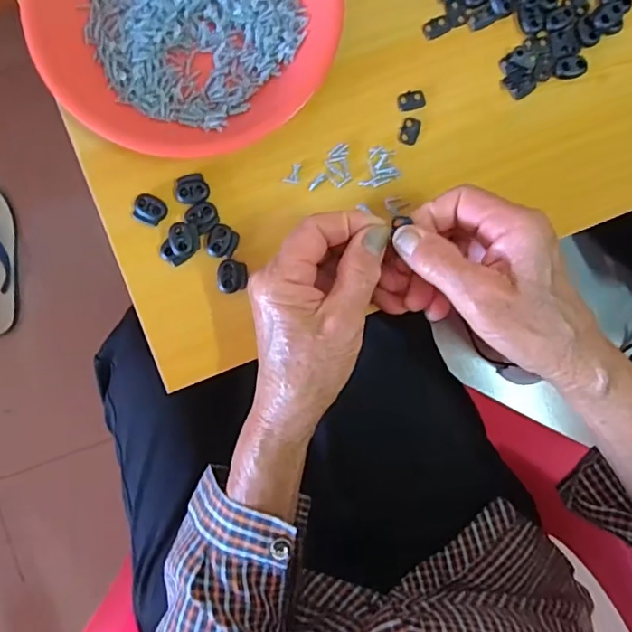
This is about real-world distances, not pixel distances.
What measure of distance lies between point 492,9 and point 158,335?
12.37 inches

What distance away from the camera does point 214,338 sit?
364 mm

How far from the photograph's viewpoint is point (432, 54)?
36.3cm

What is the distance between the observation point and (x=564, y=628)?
1.302ft

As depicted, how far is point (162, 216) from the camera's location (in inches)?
13.99

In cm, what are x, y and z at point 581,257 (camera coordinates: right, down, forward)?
(28.0, -6.5, 57.2)

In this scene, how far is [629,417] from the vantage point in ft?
0.971

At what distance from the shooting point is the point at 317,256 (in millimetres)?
305

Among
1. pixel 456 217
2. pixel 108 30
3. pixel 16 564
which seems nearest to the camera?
pixel 456 217

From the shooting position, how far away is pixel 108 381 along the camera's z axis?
46.1cm

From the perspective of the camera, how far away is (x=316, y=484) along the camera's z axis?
0.459 m

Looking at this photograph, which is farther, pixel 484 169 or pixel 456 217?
pixel 484 169

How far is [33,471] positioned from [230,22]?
2.501ft

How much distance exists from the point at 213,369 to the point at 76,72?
21.0cm

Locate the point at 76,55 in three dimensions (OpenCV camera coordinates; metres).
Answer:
(-0.154, -0.169, 0.342)

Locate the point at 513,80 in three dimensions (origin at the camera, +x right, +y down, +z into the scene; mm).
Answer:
(135, -163, 364)

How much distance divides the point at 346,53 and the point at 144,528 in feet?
1.267

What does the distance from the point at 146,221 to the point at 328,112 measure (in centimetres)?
14.1

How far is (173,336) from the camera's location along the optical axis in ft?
1.185

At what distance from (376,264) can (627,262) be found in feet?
1.275

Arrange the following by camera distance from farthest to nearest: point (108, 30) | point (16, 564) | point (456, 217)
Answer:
point (16, 564), point (108, 30), point (456, 217)

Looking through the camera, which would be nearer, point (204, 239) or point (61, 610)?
point (204, 239)
